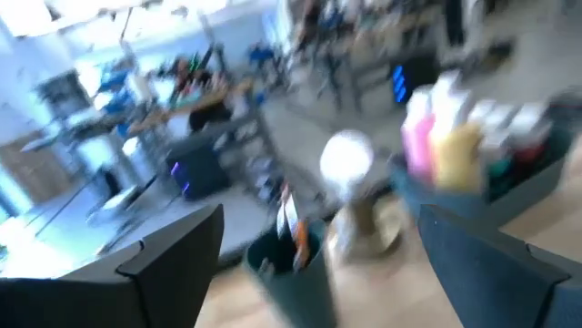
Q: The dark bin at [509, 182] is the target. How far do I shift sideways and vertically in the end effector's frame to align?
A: right by 25.3cm, then down by 8.4cm
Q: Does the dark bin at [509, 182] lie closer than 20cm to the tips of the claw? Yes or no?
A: no
